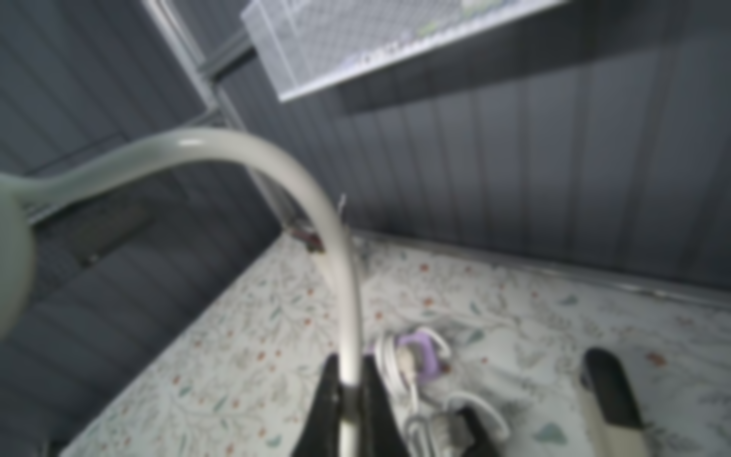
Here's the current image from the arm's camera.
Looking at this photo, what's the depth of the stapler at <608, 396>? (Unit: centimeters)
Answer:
23.3
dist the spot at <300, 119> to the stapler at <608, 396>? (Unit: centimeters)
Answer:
62.0
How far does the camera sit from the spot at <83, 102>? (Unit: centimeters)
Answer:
53.8
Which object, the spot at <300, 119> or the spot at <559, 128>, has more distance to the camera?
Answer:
spot at <300, 119>
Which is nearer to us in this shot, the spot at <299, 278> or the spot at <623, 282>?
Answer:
spot at <623, 282>
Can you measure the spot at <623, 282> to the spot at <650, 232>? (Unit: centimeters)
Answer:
6.8
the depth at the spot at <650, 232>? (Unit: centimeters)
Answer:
31.9
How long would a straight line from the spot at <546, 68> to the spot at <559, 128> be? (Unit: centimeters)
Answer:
6.9
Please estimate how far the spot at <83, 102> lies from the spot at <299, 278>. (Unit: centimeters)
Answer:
57.6
